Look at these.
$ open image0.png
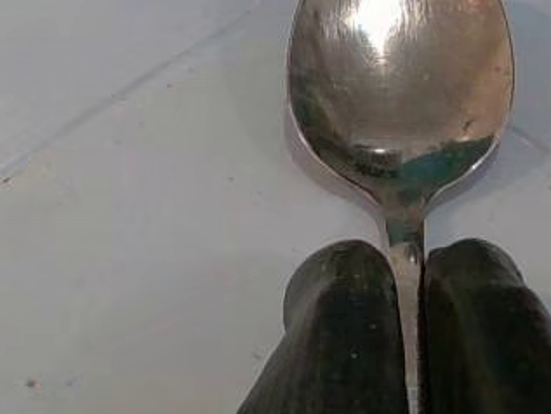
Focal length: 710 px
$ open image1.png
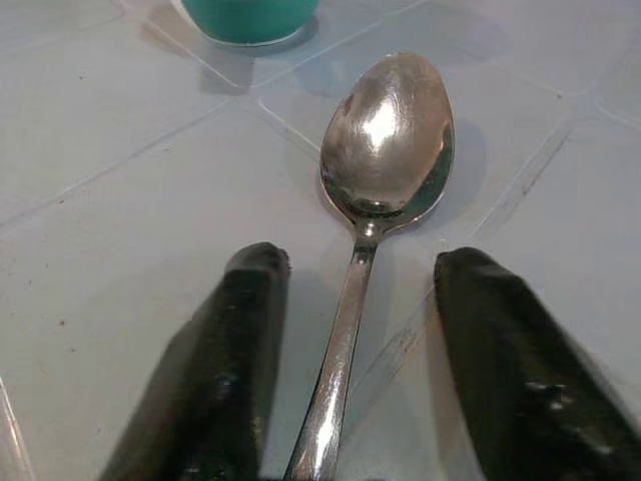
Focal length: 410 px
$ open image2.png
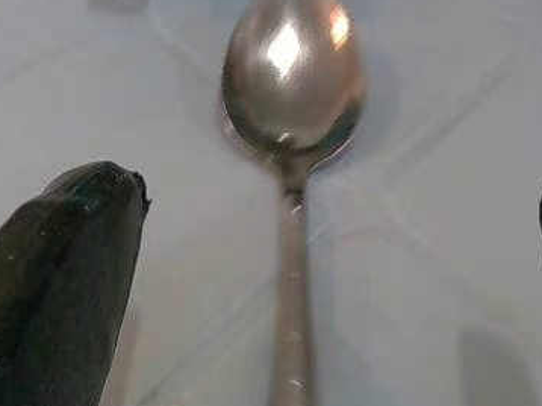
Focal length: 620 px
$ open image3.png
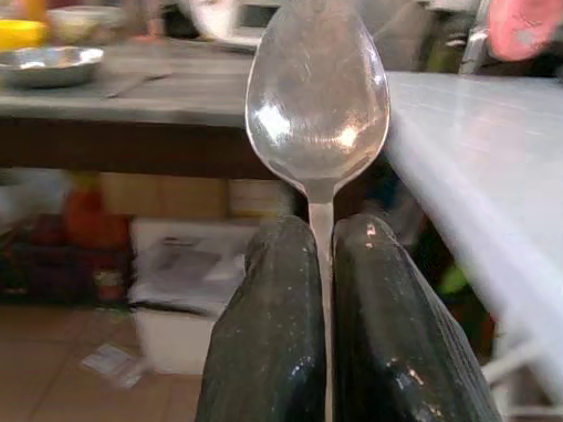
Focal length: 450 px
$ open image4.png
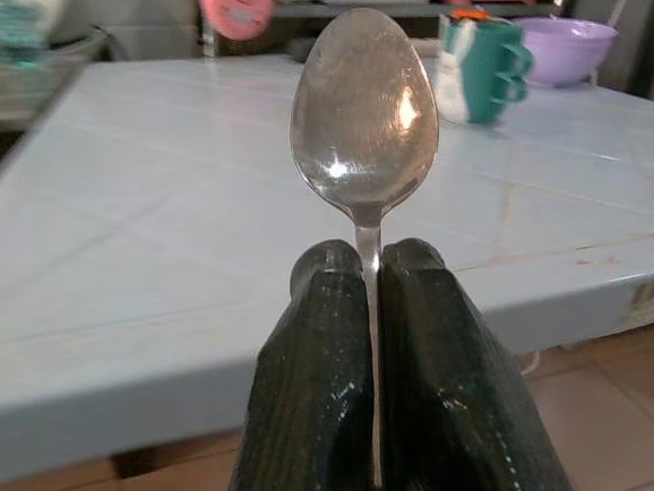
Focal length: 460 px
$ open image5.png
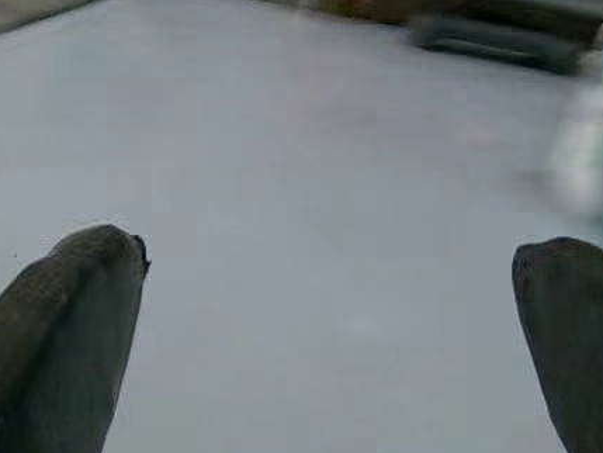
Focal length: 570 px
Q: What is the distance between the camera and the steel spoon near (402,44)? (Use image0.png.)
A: 12.1 cm
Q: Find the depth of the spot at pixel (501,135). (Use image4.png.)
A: 44.7 cm
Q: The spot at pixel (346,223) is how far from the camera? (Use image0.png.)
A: 11.9 cm
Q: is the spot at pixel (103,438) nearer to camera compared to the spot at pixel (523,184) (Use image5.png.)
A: Yes
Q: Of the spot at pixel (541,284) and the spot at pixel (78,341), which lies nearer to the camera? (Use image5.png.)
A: The spot at pixel (78,341)
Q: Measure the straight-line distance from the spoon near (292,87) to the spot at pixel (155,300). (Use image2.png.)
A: 6.6 cm
